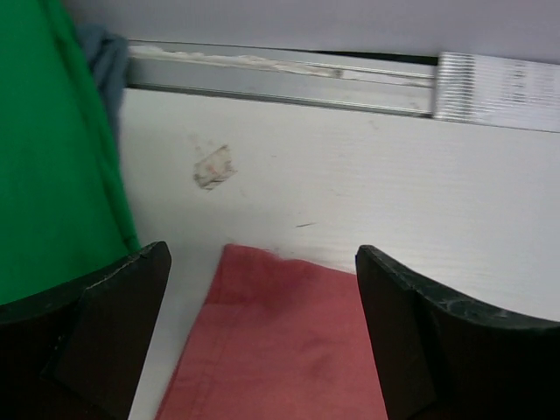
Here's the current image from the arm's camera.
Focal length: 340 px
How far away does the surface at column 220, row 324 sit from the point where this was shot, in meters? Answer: 0.215 meters
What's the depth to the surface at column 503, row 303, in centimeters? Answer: 21.6 centimeters
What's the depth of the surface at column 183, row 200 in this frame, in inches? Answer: 8.9 inches
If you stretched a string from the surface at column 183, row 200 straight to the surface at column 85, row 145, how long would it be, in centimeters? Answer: 6.8 centimeters
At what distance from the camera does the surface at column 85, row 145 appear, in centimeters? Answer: 17.9 centimeters
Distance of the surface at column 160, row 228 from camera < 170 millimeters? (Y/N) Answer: N
